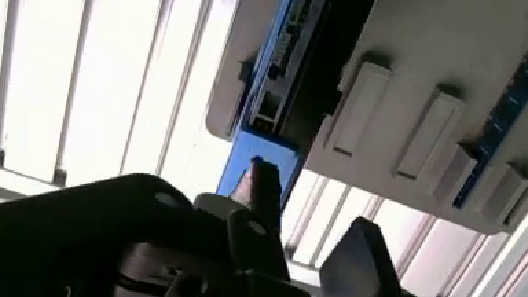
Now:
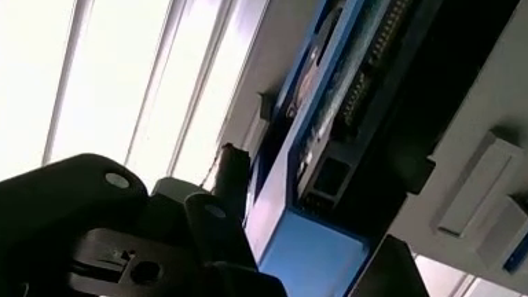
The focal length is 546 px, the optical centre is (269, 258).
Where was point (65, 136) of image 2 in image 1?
[79, 104]
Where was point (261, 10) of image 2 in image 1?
out of view
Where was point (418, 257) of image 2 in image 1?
[385, 201]
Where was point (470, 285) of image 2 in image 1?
[432, 226]
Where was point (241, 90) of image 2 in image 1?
[225, 59]
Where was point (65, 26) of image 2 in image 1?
[78, 12]
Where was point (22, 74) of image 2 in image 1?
[44, 53]
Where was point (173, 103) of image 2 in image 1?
[170, 73]
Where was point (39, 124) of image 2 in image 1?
[59, 95]
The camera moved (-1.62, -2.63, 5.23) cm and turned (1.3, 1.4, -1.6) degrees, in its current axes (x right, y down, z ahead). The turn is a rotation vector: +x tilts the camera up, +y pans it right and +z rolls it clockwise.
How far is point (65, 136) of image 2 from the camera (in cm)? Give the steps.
Match in image 1: (79, 104)
Lens distortion: small
Corrected for the turn = (79, 104) rotated by (-1.3, -1.4, 1.6) degrees = (69, 111)
Disparity in y = 111 - 136 = -25 px
Pixels from centre = 111 - 258 = -147 px
Depth = (focal length * move down - pixels from centre * move ahead) / disparity = (546 * (-2.63) - (-147) * 5.23) / (-25) = (-1435.98 - (-768.81)) / (-25) = -667.17 / (-25) = 26.7 cm
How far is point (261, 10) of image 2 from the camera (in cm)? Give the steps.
Match in image 1: out of view, so can't triangulate
Estimated depth: about 24.1 cm
